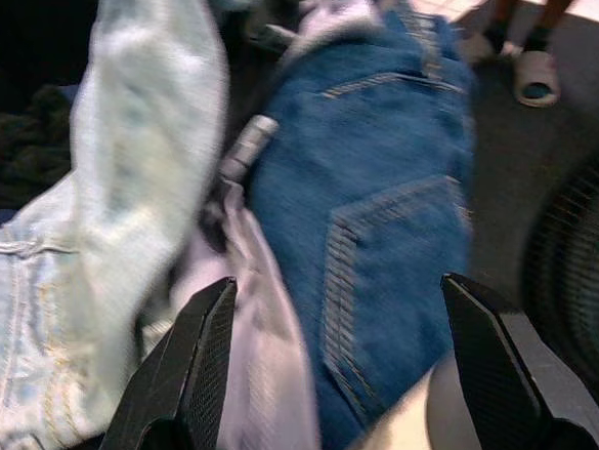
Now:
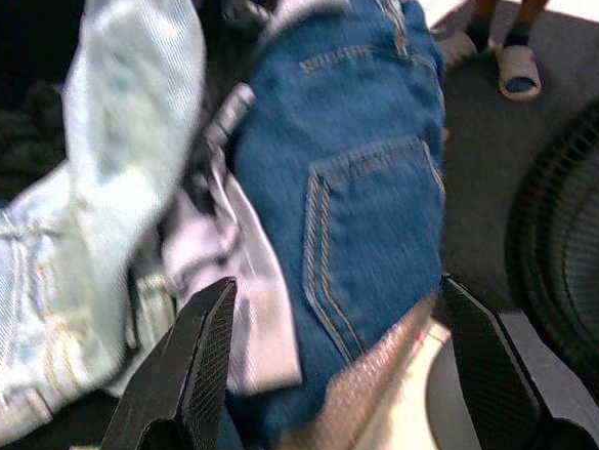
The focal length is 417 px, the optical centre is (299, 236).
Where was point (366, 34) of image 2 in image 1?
[393, 59]
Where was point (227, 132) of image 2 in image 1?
[245, 164]
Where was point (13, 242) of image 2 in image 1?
[15, 262]
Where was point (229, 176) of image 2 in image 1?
[245, 212]
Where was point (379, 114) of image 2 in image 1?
[406, 150]
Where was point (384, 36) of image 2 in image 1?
[412, 62]
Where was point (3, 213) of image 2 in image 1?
[6, 228]
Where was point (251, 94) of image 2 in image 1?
[272, 124]
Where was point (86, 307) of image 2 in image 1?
[89, 344]
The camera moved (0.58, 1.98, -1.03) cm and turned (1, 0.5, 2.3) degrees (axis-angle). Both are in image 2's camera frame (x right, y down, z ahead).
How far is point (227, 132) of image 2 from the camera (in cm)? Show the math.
In image 1: (245, 164)
Lens distortion: small
Corrected for the turn = (245, 164) rotated by (-1, -0.5, -2.3) degrees = (239, 174)
Parallax in y = 174 - 132 = 42 px
Pixels from centre = 174 - 236 = -62 px
Depth = (focal length · move down - pixels from centre · move ahead) / parallax = (417 · 1.98 - (-62) · (-1.03)) / 42 = (825.66 - 63.86) / 42 = 761.8 / 42 = 18.1 cm
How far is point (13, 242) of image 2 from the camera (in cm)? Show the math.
In image 1: (15, 262)
Lens distortion: small
Corrected for the turn = (15, 262) rotated by (-1, -0.5, -2.3) degrees = (11, 281)
Parallax in y = 281 - 242 = 39 px
Pixels from centre = 281 - 236 = 45 px
Depth = (focal length · move down - pixels from centre · move ahead) / parallax = (417 · 1.98 - 45 · (-1.03)) / 39 = (825.66 - (-46.35)) / 39 = 872.01 / 39 = 22.4 cm
